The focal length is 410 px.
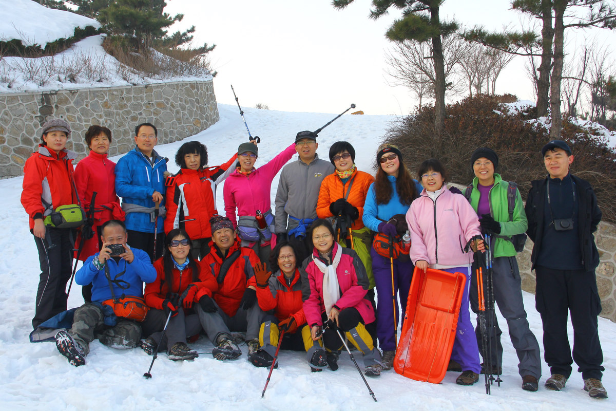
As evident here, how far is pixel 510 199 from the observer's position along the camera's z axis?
126 inches

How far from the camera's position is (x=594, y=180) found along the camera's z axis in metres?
6.07

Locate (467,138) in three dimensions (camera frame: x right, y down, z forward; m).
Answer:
(3.03, -1.26, 7.76)

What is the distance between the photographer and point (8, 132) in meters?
9.16

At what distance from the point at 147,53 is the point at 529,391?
49.0 ft

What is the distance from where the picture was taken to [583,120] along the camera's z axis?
9.02m

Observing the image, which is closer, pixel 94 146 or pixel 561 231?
pixel 561 231

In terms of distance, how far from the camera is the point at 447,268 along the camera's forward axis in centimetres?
323

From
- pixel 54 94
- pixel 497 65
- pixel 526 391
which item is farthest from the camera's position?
pixel 497 65

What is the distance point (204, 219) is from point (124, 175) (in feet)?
2.83

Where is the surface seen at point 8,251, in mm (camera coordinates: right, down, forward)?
(-4294, 666, 5871)

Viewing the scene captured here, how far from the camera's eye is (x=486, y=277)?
3.17m

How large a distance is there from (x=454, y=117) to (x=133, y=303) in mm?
7383

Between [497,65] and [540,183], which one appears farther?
[497,65]

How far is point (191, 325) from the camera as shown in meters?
3.57

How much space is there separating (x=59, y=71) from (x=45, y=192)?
8.92 meters

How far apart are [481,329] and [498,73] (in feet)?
64.4

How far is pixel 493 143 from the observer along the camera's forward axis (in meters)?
7.50

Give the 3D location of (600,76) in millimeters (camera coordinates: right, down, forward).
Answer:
(7899, -3482, 11047)

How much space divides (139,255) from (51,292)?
76 centimetres

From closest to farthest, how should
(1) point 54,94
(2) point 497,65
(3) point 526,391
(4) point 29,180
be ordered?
(3) point 526,391 < (4) point 29,180 < (1) point 54,94 < (2) point 497,65

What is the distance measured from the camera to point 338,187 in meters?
3.75
